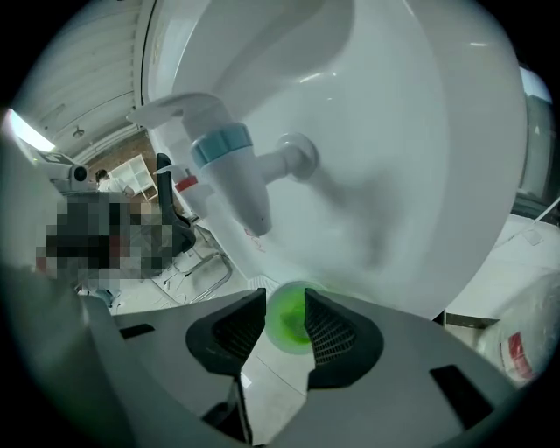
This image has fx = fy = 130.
Q: Which is closer to where the photo was taken from, the spot at [190, 300] or the spot at [184, 241]? Answer in a sentence.
A: In the depth comparison of the spot at [190, 300] and the spot at [184, 241], the closer one is the spot at [184, 241].
Q: depth of the spot at [188, 248]
Answer in a sentence.
A: The camera sees the spot at [188, 248] at a depth of 74.7 centimetres.
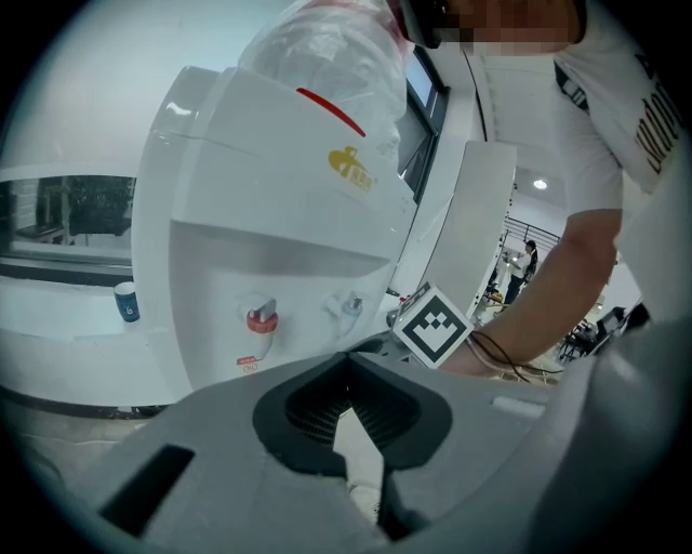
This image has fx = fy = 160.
Q: Which is closer to where the photo was taken from, the red tap near [255, 321] or the spot at [280, 147]? Answer in a sentence.
A: In the depth comparison of the red tap near [255, 321] and the spot at [280, 147], the closer one is the spot at [280, 147].
Q: depth of the dispenser near [271, 216]
Answer in a sentence.
A: The camera sees the dispenser near [271, 216] at a depth of 10.4 centimetres.
